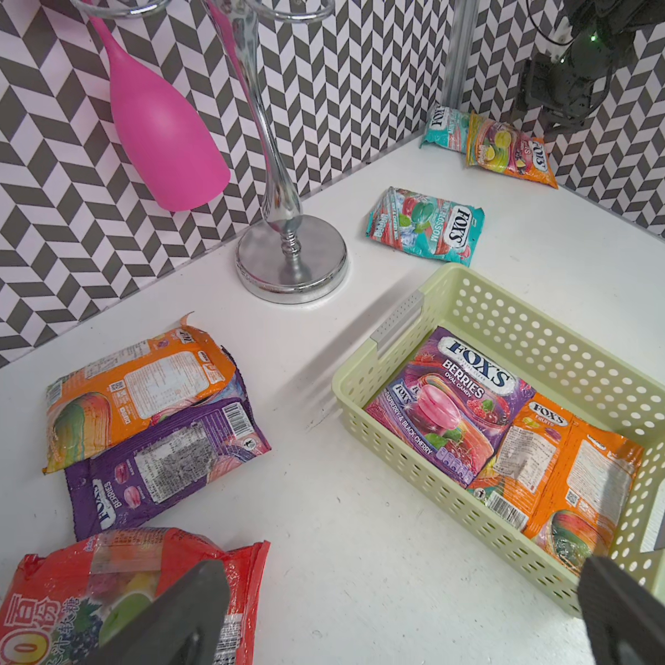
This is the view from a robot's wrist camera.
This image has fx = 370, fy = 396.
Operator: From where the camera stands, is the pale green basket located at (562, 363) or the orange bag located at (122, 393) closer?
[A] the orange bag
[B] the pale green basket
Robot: A
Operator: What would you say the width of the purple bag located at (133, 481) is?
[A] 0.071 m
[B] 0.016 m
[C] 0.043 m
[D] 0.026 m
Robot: A
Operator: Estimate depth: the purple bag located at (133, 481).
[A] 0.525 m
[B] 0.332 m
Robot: B
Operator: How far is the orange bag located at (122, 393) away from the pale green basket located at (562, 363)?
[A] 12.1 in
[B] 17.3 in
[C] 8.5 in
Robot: B
